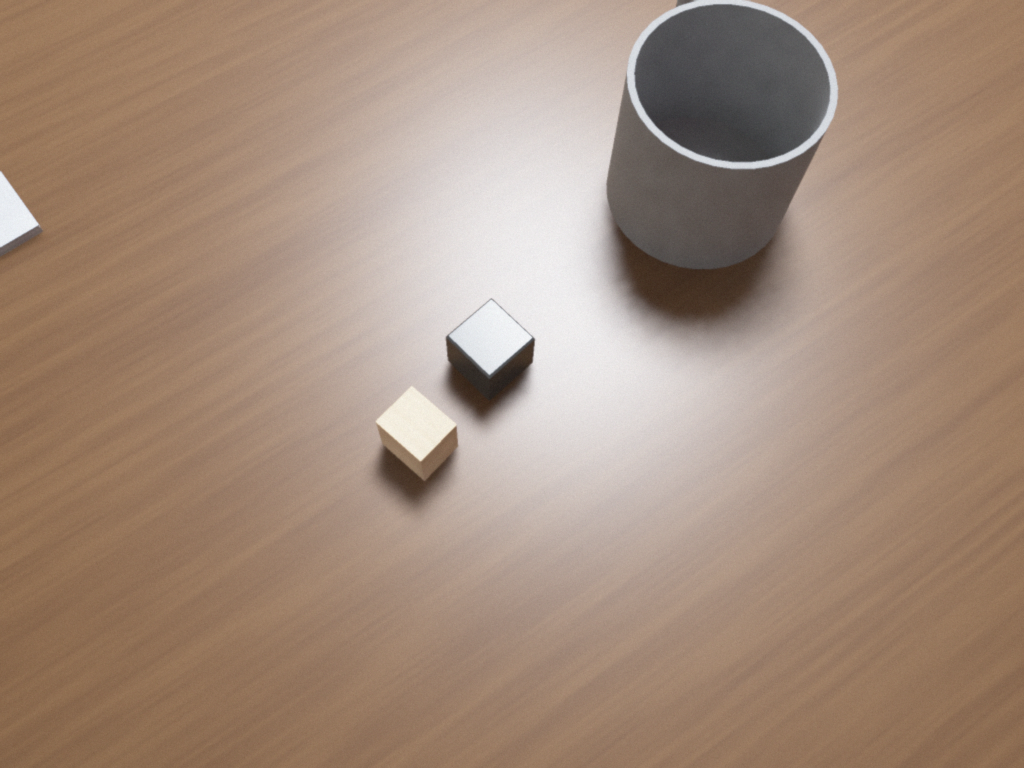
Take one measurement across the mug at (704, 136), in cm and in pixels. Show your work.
True size ≈ 11.9 cm
Edge pixels: (647, 253), (769, 8)
Size in the image = √((769 − 647)² + (253 − 8)²) = 274 px
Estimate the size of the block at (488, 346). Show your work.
True size ≈ 3.5 cm
Edge pixels: (463, 321), (517, 375)
Size in the image = √((517 − 463)² + (375 − 321)²) = 76 px
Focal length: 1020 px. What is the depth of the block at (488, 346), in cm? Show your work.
Distance = focal length × true size / size in the image = 1020 × 3.5 / 76 = 47.0 cm
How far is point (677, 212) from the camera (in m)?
0.449
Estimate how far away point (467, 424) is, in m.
0.454
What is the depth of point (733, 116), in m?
0.508
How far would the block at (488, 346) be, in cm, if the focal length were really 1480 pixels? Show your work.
Distance = focal length × true size / size in the image = 1480 × 3.5 / 76 = 68.2 cm
